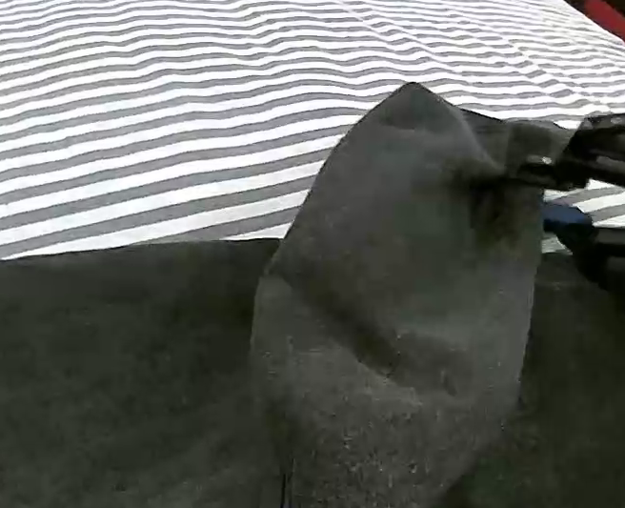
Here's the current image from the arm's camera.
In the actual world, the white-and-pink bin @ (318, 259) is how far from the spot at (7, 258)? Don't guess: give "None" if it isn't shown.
None
